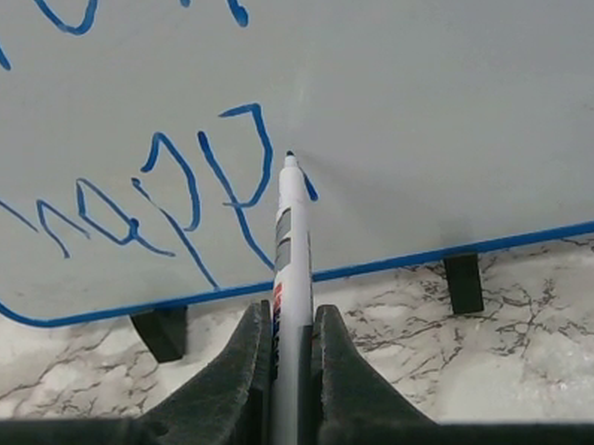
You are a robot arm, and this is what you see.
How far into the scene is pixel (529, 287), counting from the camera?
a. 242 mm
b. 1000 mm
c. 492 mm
a. 242 mm
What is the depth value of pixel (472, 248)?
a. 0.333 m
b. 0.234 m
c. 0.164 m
b. 0.234 m
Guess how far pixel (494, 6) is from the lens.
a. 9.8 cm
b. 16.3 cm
b. 16.3 cm
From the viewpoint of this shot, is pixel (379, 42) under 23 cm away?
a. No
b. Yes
b. Yes
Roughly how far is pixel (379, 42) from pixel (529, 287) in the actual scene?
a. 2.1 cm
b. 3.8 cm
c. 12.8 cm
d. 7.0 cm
c. 12.8 cm
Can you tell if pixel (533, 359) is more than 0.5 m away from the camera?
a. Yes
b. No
b. No
